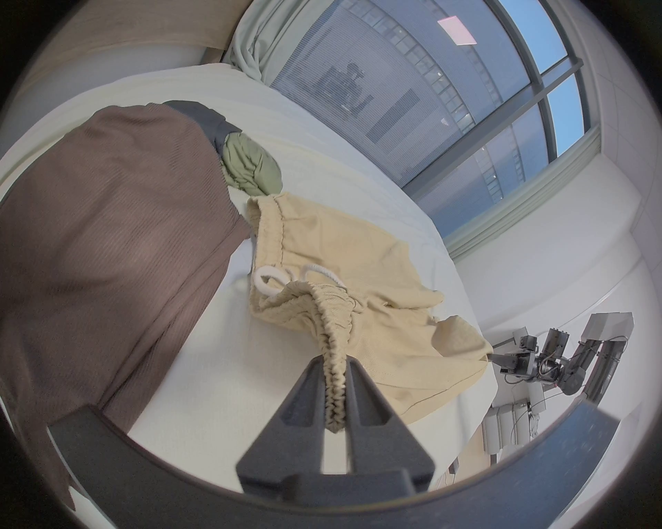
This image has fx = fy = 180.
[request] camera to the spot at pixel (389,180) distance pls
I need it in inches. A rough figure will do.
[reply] 44 inches
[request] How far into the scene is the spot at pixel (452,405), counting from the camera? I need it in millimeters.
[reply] 305 millimeters
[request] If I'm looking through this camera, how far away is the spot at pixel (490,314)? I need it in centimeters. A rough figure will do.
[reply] 155 centimeters
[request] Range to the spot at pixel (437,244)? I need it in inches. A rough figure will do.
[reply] 42 inches
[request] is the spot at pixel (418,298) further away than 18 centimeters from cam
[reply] yes
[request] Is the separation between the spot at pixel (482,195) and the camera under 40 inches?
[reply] no
